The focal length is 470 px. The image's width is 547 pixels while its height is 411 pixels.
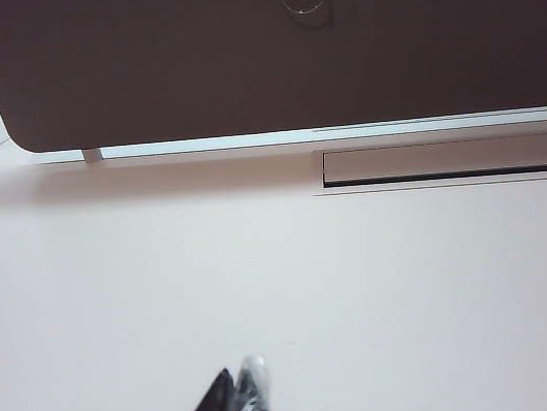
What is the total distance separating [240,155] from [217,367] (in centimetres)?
34.7

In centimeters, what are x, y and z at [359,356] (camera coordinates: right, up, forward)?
(5.4, -9.5, 29.8)

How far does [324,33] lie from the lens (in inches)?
21.05

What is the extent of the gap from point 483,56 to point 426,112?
0.286 ft

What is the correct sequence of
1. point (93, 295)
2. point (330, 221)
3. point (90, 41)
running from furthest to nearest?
point (90, 41) → point (330, 221) → point (93, 295)

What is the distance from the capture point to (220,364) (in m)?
0.309

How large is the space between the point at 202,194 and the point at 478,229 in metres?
0.285

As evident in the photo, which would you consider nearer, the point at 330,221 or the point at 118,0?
the point at 330,221

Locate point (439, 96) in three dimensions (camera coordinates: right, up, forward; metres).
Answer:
(0.201, 0.132, 0.563)

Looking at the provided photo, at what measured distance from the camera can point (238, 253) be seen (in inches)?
16.36

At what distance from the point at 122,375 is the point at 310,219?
0.214m

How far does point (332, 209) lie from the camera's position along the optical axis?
461mm

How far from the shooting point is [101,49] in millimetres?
563

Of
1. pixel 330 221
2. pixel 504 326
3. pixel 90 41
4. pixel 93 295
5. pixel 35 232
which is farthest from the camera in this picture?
pixel 90 41

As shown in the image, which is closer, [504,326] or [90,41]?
[504,326]

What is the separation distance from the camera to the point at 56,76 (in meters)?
0.585

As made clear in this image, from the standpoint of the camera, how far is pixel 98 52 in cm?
56.4

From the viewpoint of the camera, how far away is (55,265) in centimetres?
43.7

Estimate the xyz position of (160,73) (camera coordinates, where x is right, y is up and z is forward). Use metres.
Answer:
(-0.138, 0.161, 0.573)

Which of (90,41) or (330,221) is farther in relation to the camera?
(90,41)

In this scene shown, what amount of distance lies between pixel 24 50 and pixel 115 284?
34.9 centimetres

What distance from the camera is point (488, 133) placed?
568 millimetres

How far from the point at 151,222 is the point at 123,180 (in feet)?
0.421
